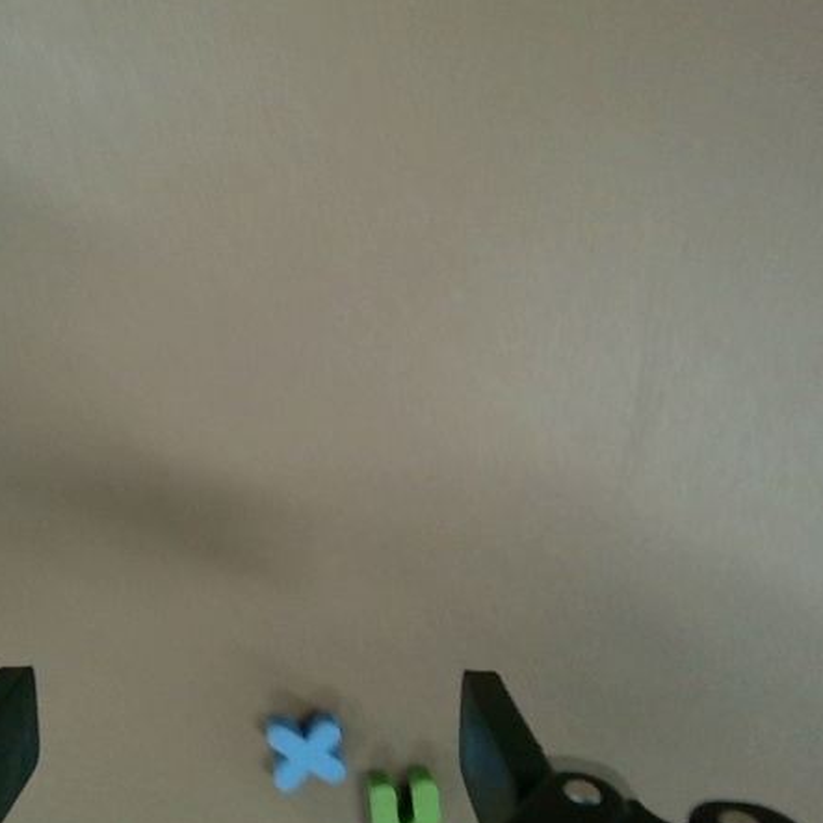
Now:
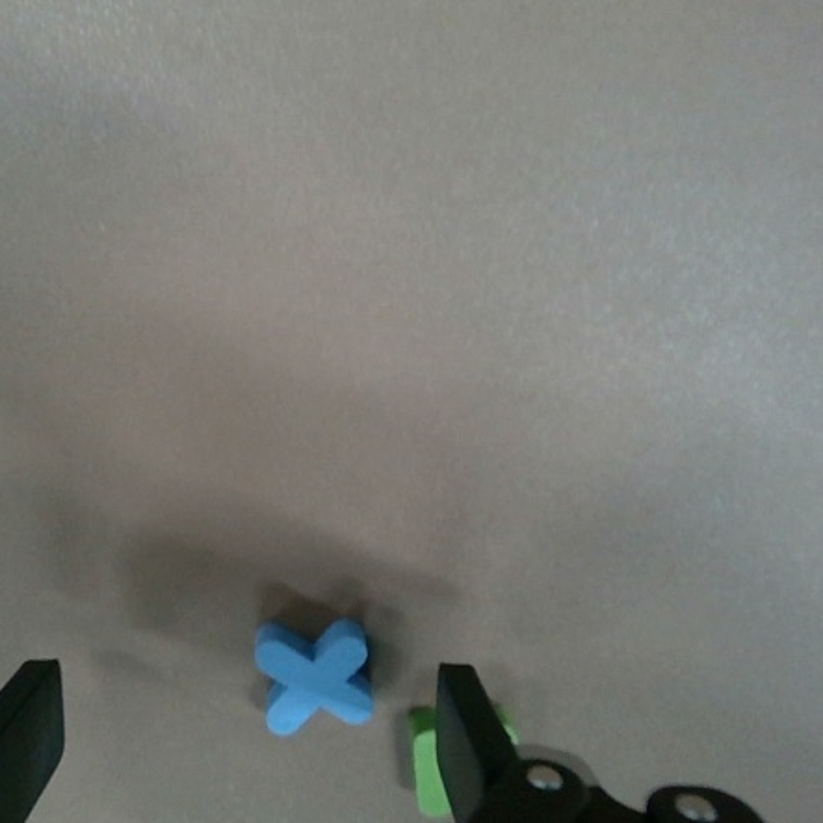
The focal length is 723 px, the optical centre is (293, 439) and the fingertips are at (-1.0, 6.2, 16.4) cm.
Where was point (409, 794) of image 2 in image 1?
out of view
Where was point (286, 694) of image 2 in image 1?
[288, 763]
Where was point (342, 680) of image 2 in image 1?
[325, 753]
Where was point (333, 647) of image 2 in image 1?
[318, 730]
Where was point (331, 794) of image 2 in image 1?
out of view
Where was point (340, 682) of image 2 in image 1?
[323, 754]
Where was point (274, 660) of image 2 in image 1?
[280, 740]
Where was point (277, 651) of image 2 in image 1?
[282, 733]
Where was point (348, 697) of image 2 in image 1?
[329, 765]
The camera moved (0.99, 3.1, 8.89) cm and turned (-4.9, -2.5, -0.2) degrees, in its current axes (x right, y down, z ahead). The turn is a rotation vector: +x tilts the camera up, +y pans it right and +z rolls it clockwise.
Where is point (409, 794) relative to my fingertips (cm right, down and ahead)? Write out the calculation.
In image 1: out of view, so can't triangulate
Depth by eye ≈ 17.2 cm
Right of the camera = (x − centre x) × depth / focal length = (409 − 293) × 17.2 / 723 = 2.8 cm
Down from the camera = (y − centre y) × depth / focal length = (794 − 439) × 17.2 / 723 = 8.4 cm
From the fingertips = (right, down, depth) − fingertips = (2.8, 8.4, 17.2) − (-1.0, 6.2, 16.4) = (3.8, 2.2, 0.8) cm
Between the fingers? no
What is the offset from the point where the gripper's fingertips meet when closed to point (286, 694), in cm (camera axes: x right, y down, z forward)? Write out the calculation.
In image 1: (288, 763)
Lens distortion: small
With the camera's turn undone = (288, 763) rotated by (4.9, 2.5, 0.2) degrees = (318, 692)
Shift in x = 318 − 286 = 32 px
Pixels from centre = 318 − 293 = 25 px
Depth = (focal length × move right − pixels from centre × move ahead) / shift = (723 × 0.99 − 25 × 8.89) / 32 = (715.77 − 222.25) / 32 = 493.52 / 32 = 15.4 cm
Right of the camera = (x − centre x) × depth / focal length = (286 − 293) × 15.4 / 723 = -0.1 cm
Down from the camera = (y − centre y) × depth / focal length = (694 − 439) × 15.4 / 723 = 5.4 cm
From the fingertips = (right, down, depth) − fingertips = (-0.1, 5.4, 15.4) − (-1.0, 6.2, 16.4) = (0.9, -0.8, -1.0) cm
Between the fingers? yes
